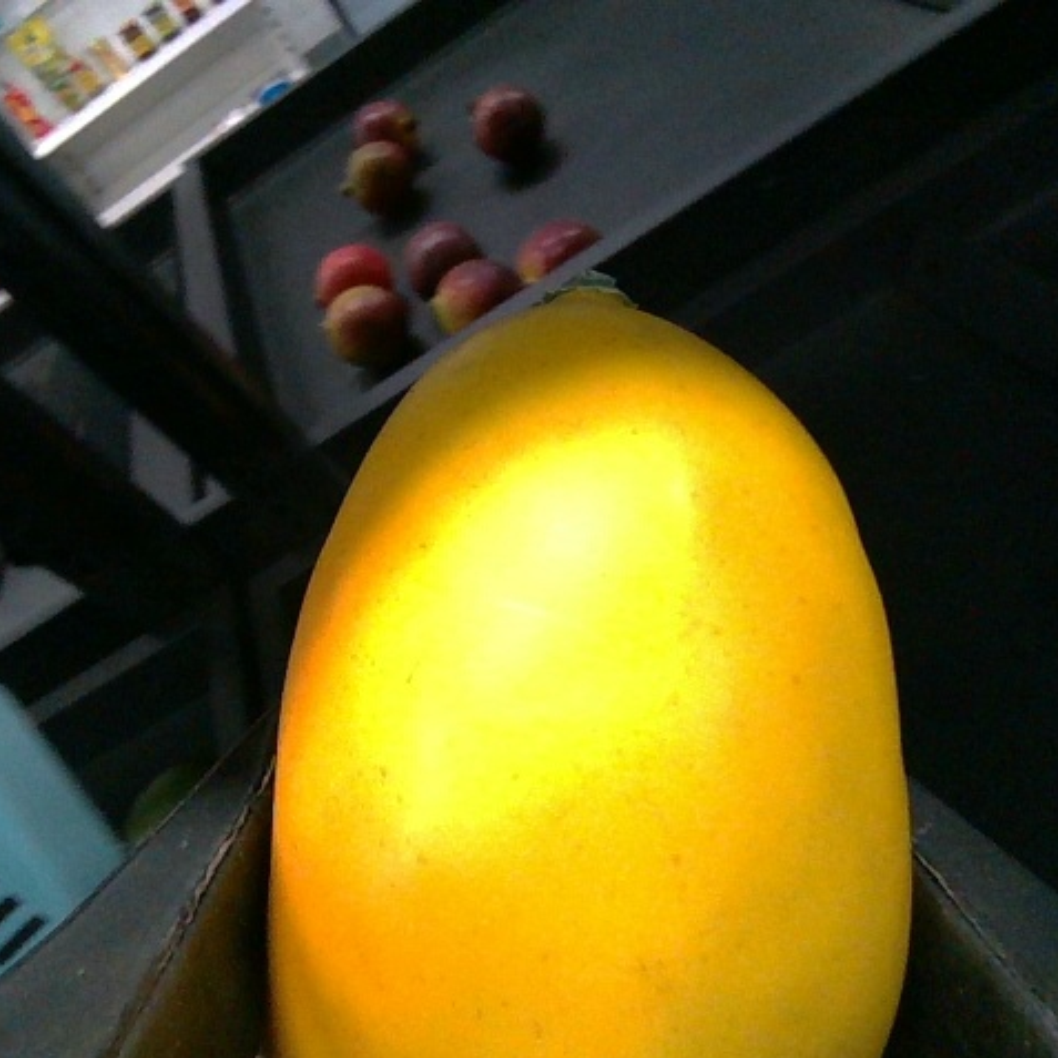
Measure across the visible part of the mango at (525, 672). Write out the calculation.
Actual span ≈ 5.0 cm
Endpoints: (289, 672), (892, 672)
Apparent span = 892 - 289 = 603 px
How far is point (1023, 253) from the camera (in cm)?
61.9
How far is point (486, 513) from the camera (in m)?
0.07
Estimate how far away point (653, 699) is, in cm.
6.2
